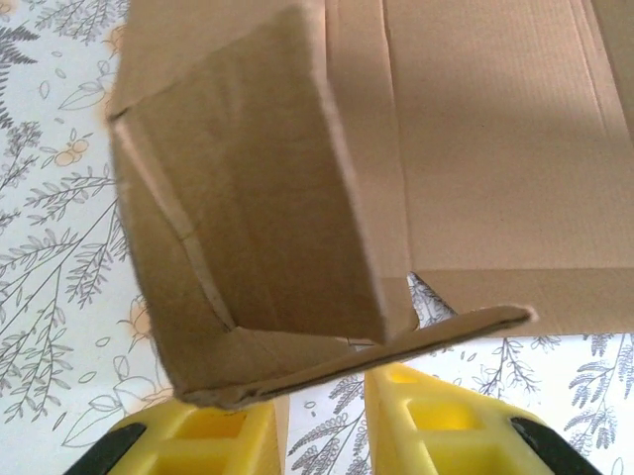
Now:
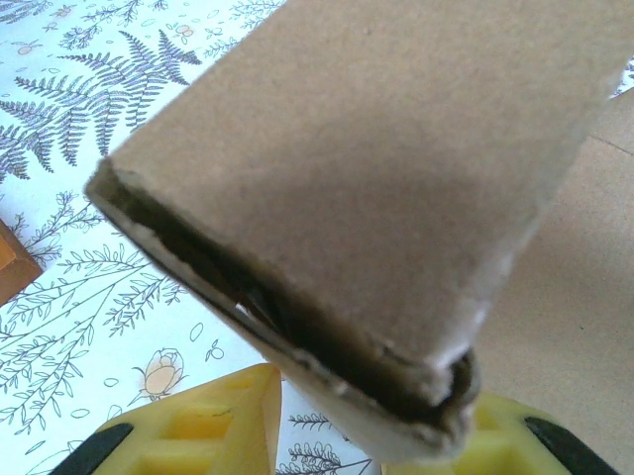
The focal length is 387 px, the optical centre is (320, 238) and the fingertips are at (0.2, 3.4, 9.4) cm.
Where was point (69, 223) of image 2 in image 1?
out of view
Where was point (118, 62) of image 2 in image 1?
out of view
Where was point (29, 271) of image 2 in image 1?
out of view
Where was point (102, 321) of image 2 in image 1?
[66, 299]
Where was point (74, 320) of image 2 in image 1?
[36, 310]
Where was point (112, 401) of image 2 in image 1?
[113, 355]
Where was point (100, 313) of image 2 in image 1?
[60, 294]
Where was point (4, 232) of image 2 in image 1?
out of view
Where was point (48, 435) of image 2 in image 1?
[66, 408]
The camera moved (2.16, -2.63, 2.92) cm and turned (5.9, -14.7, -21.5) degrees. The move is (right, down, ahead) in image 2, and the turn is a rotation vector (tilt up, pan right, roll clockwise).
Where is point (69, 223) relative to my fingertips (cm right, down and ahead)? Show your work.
Same point in image 1: out of view, so can't triangulate
Depth ≈ 19.7 cm
Right of the camera = (x − centre x) × depth ÷ focal length = (69 − 320) × 19.7 ÷ 387 = -12.8 cm
Down from the camera = (y − centre y) × depth ÷ focal length = (223 − 238) × 19.7 ÷ 387 = -0.8 cm
From the fingertips = (right, down, depth) − fingertips = (-12.8, -0.8, 19.7) − (0.2, 3.4, 9.4) = (-13.0, -4.2, 10.3) cm
Would closing now pinch that exact spot? no
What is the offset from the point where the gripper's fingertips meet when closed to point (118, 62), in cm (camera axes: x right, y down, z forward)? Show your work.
Same point in image 1: out of view, so can't triangulate
Depth ≈ 25.0 cm
Right of the camera ≈ -13.2 cm
Down from the camera ≈ -11.5 cm
From the fingertips = (right, down, depth) − fingertips = (-13.2, -11.5, 25.0) − (0.2, 3.4, 9.4) = (-13.4, -14.9, 15.6) cm
Would closing now pinch that exact spot? no
